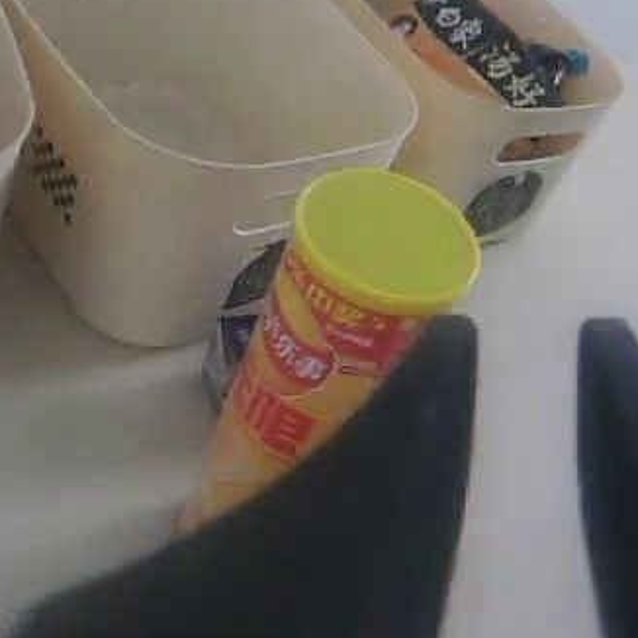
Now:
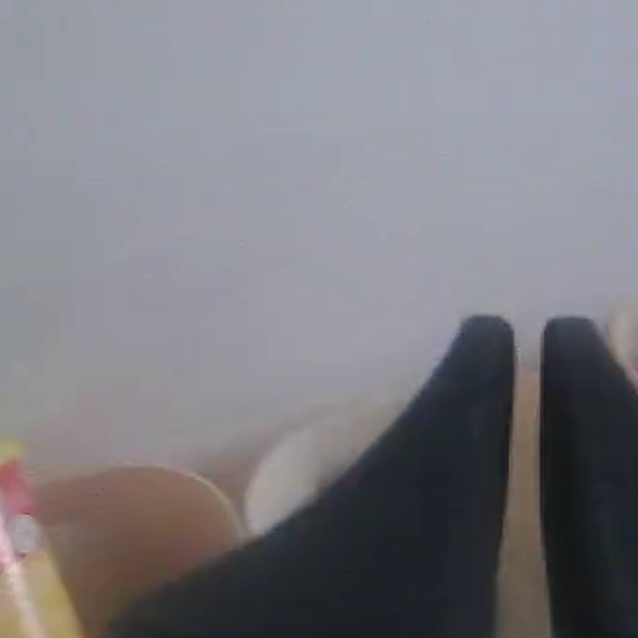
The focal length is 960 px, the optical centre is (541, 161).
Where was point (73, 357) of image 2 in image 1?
out of view
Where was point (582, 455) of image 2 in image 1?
on the gripper
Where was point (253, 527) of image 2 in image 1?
out of view
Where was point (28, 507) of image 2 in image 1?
out of view
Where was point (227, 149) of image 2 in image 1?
out of view
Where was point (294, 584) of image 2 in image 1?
on the gripper
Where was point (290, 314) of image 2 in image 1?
out of view
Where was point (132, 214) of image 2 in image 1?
out of view
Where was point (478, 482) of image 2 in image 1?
on the gripper
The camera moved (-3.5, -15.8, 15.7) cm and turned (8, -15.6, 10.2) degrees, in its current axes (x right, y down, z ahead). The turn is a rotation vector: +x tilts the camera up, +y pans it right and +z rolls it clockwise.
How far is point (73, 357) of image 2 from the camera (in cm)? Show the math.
Match in image 1: out of view, so can't triangulate
Estimated depth ≈ 40.7 cm
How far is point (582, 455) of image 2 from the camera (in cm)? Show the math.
Match in image 1: it moves with the camera, so can't triangulate
Estimated depth ≈ 8.3 cm
